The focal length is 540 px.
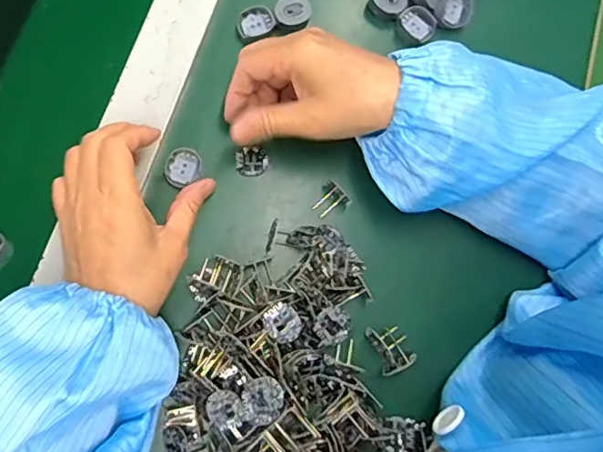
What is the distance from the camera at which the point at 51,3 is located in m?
0.418

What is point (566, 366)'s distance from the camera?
33.3 centimetres

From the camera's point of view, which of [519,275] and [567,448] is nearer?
[567,448]

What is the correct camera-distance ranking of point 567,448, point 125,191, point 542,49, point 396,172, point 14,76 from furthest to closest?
point 542,49 > point 14,76 > point 396,172 > point 125,191 > point 567,448

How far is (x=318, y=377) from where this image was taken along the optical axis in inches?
14.60

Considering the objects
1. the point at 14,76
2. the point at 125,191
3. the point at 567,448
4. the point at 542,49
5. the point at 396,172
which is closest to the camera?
the point at 567,448

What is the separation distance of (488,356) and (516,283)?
0.063 m

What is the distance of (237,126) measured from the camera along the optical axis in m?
0.356

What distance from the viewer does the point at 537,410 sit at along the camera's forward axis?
1.052 feet

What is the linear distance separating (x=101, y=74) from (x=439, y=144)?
304mm

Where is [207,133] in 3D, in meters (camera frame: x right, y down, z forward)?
(-0.072, -0.071, 0.403)

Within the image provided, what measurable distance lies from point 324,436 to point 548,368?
13.5 centimetres

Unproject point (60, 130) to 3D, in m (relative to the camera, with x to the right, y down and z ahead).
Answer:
(-0.205, -0.081, 0.432)

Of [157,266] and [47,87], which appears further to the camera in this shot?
[47,87]

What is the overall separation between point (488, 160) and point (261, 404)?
7.94 inches

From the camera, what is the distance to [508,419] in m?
0.342

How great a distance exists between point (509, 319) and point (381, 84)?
0.581ft

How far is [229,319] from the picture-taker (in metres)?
0.380

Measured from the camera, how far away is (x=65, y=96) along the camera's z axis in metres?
0.435

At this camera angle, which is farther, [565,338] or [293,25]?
[293,25]

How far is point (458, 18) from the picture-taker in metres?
0.436

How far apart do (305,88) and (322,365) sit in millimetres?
181

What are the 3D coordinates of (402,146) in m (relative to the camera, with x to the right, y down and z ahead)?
(0.060, -0.049, 0.342)
